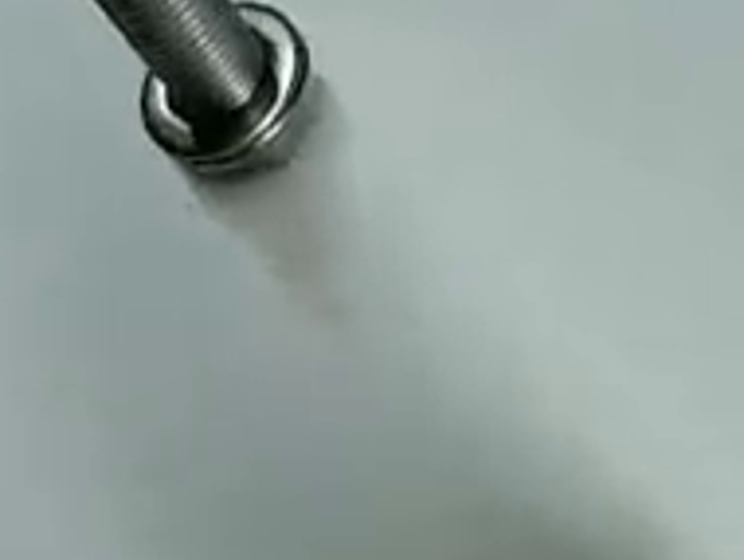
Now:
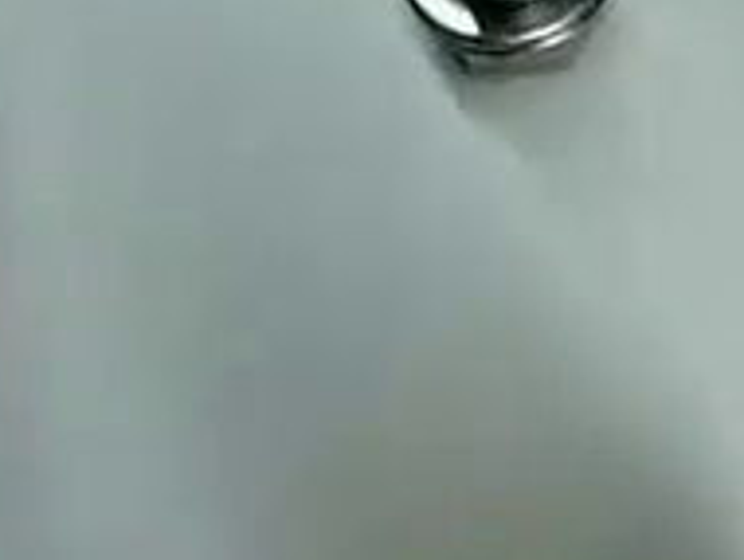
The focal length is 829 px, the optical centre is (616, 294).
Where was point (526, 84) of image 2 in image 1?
[259, 178]
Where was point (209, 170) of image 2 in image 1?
[27, 292]
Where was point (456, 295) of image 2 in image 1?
[216, 371]
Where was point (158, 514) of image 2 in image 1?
out of view
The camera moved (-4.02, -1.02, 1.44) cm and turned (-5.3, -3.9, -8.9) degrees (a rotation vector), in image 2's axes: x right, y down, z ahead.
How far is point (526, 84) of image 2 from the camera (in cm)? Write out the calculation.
Match in image 1: (259, 178)
Lens distortion: too large to triangulate
Depth by eye ~ 14.3 cm
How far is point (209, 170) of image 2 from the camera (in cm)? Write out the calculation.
Match in image 1: (27, 292)
Lens distortion: too large to triangulate
Depth by eye ~ 14.2 cm
